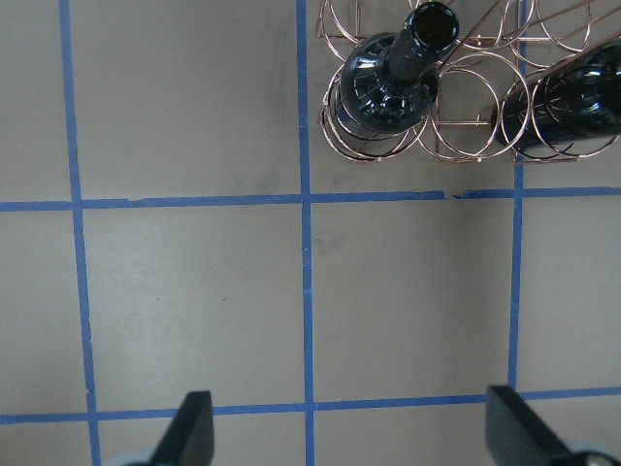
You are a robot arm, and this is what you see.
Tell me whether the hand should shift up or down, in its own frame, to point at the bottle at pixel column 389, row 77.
For pointing at the bottle at pixel column 389, row 77, the required vertical shift in the gripper's frame is up.
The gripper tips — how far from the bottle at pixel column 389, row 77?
Right now, the bottle at pixel column 389, row 77 is 20.6 centimetres from the gripper tips.
